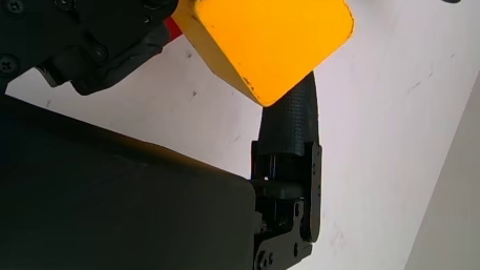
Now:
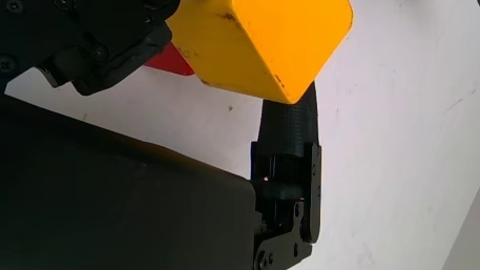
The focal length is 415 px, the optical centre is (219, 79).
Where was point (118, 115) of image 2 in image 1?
[82, 102]
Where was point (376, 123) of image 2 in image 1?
[340, 106]
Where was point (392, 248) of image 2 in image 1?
[363, 228]
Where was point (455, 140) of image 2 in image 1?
[417, 122]
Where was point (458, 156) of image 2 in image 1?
[421, 137]
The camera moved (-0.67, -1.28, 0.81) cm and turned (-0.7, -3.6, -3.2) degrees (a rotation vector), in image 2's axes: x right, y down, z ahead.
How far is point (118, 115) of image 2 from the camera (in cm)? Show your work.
In image 1: (82, 102)
Lens distortion: small
With the camera's turn undone = (82, 102) rotated by (0.7, 3.6, 3.2) degrees = (110, 90)
Parallax in y = 90 − 115 = -25 px
Pixels from centre = 90 − 79 = 11 px
Depth = (focal length × move down − pixels from centre × move ahead) / parallax = (415 × (-1.28) − 11 × 0.81) / (-25) = (-531.2 − 8.91) / (-25) = -540.11 / (-25) = 21.6 cm
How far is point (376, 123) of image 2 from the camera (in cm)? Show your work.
In image 1: (340, 106)
Lens distortion: small
With the camera's turn undone = (340, 106) rotated by (0.7, 3.6, 3.2) degrees = (367, 109)
Parallax in y = 109 − 123 = -14 px
Pixels from centre = 109 − 79 = 30 px
Depth = (focal length × move down − pixels from centre × move ahead) / parallax = (415 × (-1.28) − 30 × 0.81) / (-14) = (-531.2 − 24.3) / (-14) = -555.5 / (-14) = 39.7 cm
